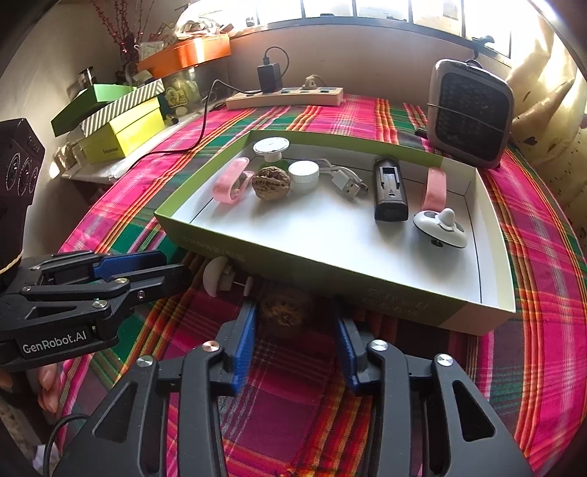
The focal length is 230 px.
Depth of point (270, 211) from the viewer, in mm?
approximately 183 mm
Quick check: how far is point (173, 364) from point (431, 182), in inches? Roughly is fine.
approximately 8 in
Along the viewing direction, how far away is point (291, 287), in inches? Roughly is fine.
approximately 5 in
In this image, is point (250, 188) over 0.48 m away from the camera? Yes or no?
no
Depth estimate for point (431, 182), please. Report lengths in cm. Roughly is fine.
approximately 15 cm
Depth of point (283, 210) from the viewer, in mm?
approximately 183 mm
